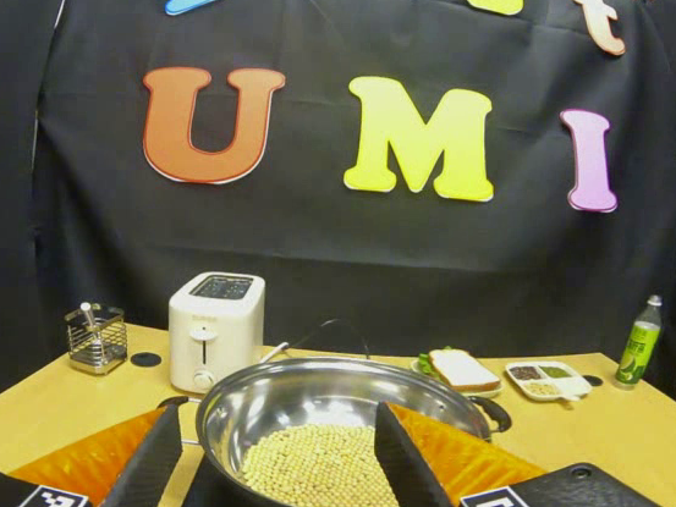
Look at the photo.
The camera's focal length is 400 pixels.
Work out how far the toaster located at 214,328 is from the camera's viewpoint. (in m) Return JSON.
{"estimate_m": 0.483}
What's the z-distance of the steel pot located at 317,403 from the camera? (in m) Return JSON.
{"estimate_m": 0.413}
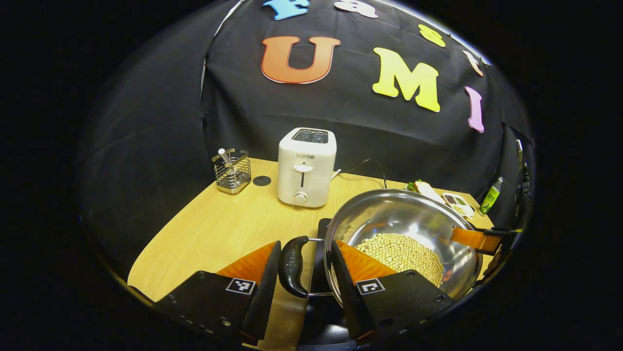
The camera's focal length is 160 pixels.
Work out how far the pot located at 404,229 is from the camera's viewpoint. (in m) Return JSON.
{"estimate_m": 0.210}
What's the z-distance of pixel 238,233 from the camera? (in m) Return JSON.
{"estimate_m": 0.251}
